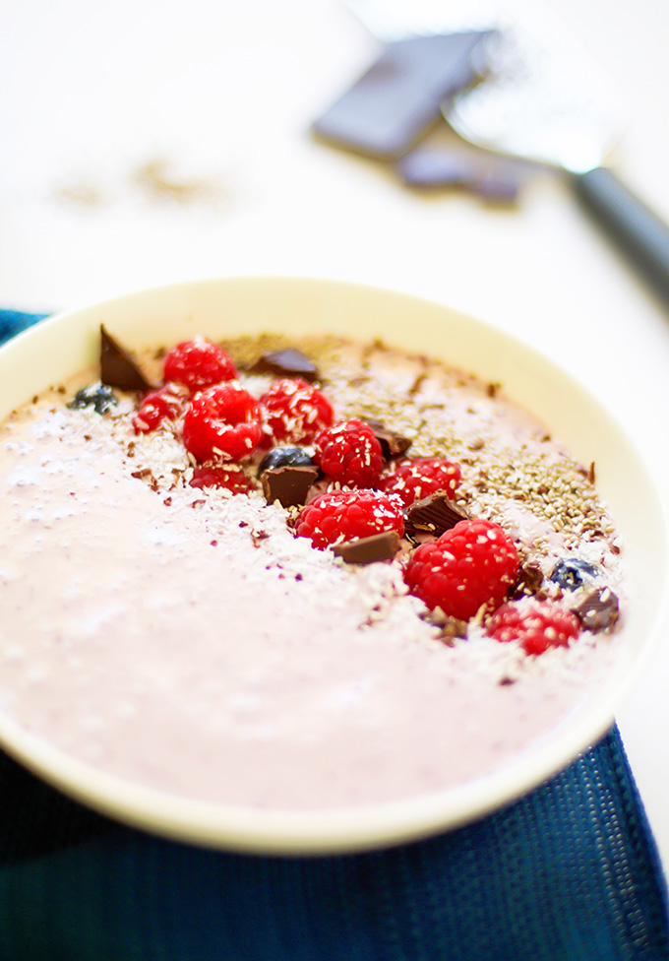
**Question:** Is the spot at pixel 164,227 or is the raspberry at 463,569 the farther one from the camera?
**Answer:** The spot at pixel 164,227 is more distant.

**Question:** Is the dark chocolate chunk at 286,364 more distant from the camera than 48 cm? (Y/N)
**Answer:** N

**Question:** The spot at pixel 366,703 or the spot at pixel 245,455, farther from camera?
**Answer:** The spot at pixel 245,455, by depth.

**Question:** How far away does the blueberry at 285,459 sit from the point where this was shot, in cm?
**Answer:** The depth is 24.1 cm.

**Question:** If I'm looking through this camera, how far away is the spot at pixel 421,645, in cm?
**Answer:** I'd say 20.6 cm.

